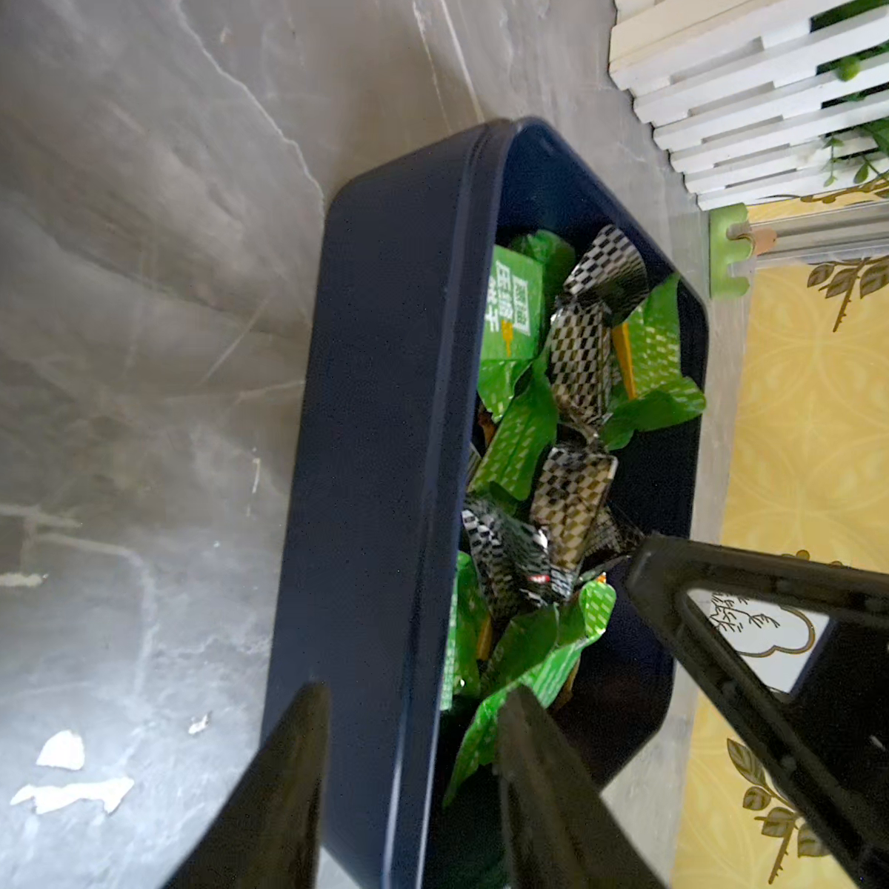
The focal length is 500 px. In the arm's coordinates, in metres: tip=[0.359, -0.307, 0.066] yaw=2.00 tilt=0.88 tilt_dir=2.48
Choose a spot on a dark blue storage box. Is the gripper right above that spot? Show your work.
Dark blue storage box: at (419, 217)
Where the gripper would land: (244, 610)
Offset right in the picture ≈ 0.028 m
Offset up in the picture ≈ 0.096 m
Picture right, in the arm's axes = (cos(yaw), sin(yaw)) = (cos(2.00), sin(2.00)) = (-0.416, 0.909)
Picture up, in the arm's axes = (-sin(yaw), cos(yaw)) = (-0.909, -0.416)
Move = offset right * picture right + offset up * picture up = 0.028 * (-0.416, 0.909) + 0.096 * (-0.909, -0.416) = (-0.099, -0.014) m
Goal = tip + move = (0.359, -0.307) + (-0.099, -0.014) = (0.260, -0.321) m
Length of the move = sqrt((-0.099)^2 + (-0.014)^2) = 0.100 m
Lined up (within 0.02 m)? 0.100 >= 0.02, so no
